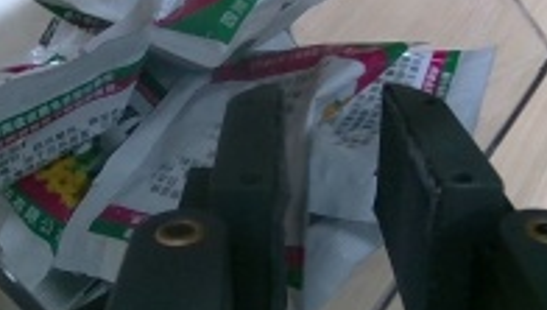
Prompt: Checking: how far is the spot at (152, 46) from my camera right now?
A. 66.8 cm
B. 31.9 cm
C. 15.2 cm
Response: C.

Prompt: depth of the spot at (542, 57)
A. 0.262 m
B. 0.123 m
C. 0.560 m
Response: A.

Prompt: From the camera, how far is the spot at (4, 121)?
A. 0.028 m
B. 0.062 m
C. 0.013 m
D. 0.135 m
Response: D.

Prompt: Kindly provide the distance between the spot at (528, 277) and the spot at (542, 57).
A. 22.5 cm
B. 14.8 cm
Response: A.

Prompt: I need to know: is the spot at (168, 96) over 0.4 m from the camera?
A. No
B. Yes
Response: A.

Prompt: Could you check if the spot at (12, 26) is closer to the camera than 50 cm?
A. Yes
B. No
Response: A.

